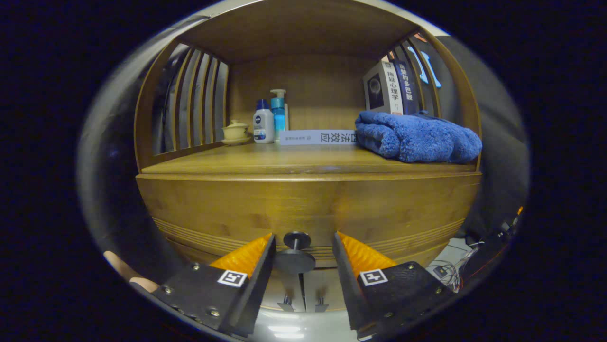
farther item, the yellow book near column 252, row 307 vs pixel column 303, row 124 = not found
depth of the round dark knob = 11.1 cm
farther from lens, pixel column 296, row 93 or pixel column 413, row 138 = pixel column 296, row 93
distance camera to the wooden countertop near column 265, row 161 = 15.5 cm
